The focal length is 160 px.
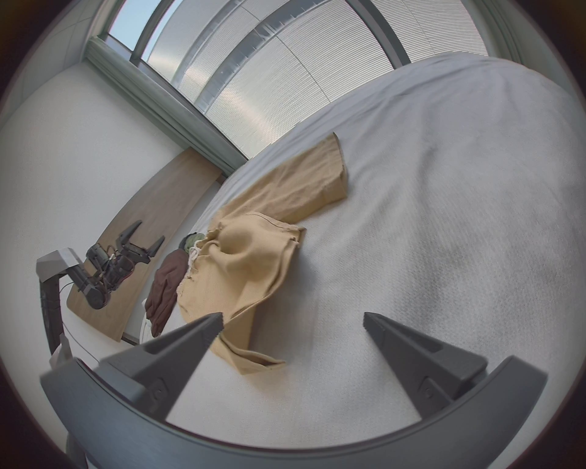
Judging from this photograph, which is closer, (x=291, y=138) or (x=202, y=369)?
(x=202, y=369)

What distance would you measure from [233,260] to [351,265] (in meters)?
0.11

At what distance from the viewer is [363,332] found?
8.8cm

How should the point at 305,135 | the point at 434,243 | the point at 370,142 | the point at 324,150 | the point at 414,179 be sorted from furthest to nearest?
the point at 305,135 > the point at 324,150 > the point at 370,142 > the point at 414,179 > the point at 434,243

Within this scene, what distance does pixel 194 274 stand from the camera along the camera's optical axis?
1.292ft

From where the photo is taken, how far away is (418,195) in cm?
11.2

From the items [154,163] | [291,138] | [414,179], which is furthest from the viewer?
[154,163]

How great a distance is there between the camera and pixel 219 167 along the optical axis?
1.30 metres

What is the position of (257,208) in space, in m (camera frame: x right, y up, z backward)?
(-0.067, 0.050, -0.293)

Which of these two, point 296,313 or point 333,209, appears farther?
point 333,209

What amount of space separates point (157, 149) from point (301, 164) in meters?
1.47

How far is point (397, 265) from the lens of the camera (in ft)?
0.32

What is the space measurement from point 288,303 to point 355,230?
0.10 m

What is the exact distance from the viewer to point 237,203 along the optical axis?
16.02 inches

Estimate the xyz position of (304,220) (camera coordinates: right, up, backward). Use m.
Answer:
(0.015, 0.018, -0.201)

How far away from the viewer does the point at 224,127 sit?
3.683 ft

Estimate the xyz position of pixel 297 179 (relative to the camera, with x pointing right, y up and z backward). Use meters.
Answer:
(0.010, 0.103, -0.287)

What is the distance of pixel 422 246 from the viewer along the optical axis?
91mm

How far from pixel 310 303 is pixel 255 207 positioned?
235 mm

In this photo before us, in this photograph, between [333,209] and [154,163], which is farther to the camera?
[154,163]

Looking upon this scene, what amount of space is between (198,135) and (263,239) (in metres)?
1.42

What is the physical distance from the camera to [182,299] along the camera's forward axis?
0.35m

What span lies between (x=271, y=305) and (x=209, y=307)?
16.2cm
